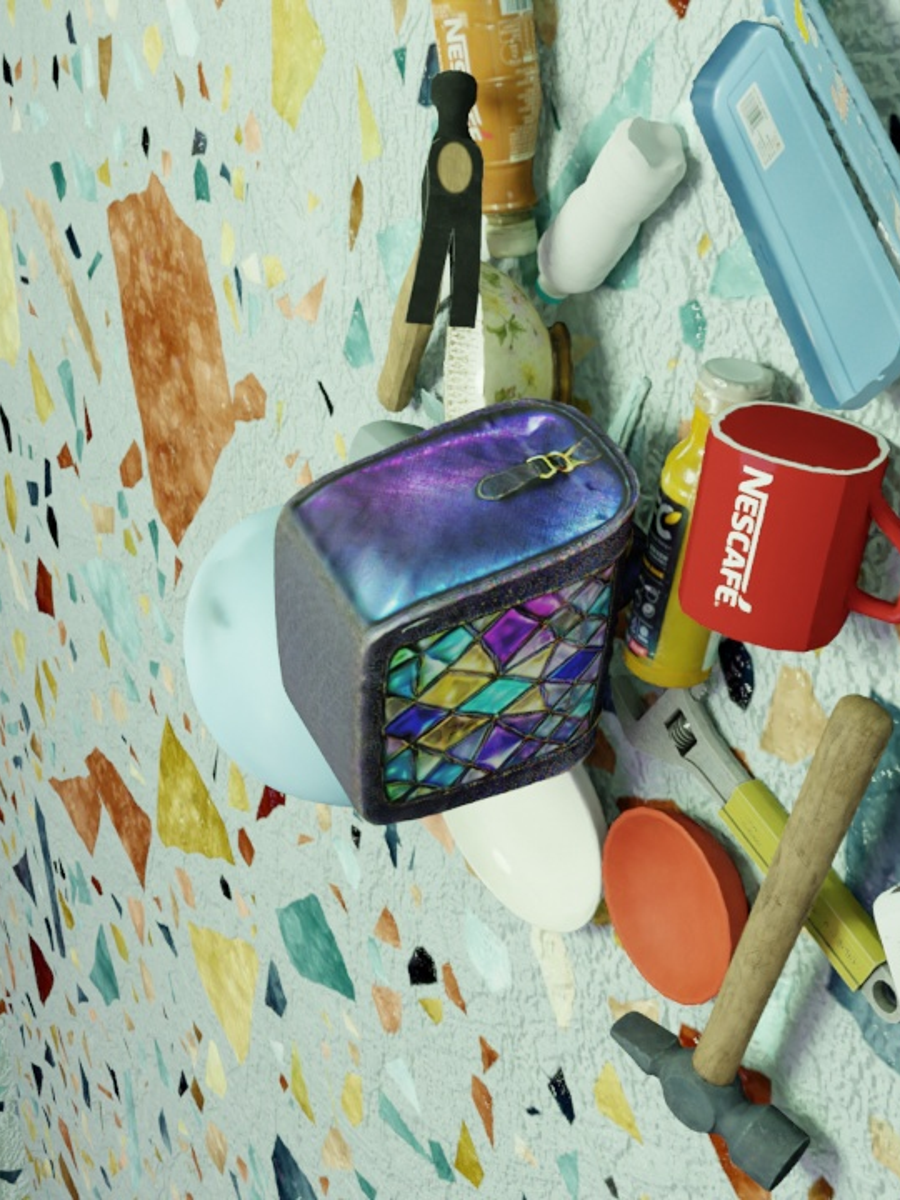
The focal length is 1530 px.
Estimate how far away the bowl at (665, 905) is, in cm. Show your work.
Edge pixels: (641, 804), (708, 1002)
Actual span ≈ 12.6 cm
Span in the image = √((708 - 641)² + (1002 - 804)²) = 209 px
Depth = focal length · actual span / span in the image = 1530 · 12.6 / 209 = 92.2 cm
